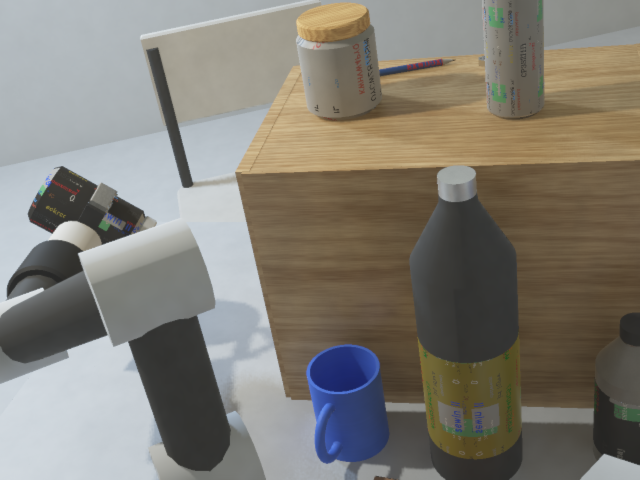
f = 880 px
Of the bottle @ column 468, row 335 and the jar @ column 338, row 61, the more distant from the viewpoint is the jar.
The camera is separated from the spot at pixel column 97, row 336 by 639 millimeters.
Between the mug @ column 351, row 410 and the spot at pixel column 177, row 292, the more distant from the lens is the mug @ column 351, row 410.
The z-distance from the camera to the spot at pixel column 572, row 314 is 819 millimeters.
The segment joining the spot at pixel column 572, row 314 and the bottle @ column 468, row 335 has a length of 154 millimeters.
